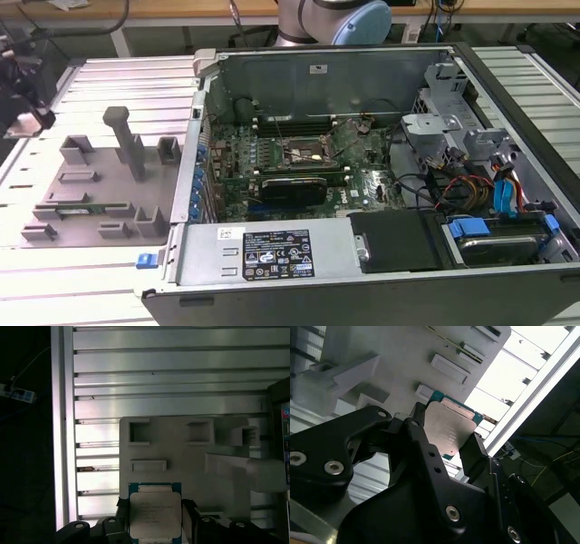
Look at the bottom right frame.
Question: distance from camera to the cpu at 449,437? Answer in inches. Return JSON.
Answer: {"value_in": 6.0}

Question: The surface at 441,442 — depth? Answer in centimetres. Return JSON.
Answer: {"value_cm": 15.6}

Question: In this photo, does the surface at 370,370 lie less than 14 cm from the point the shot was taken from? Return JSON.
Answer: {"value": false}

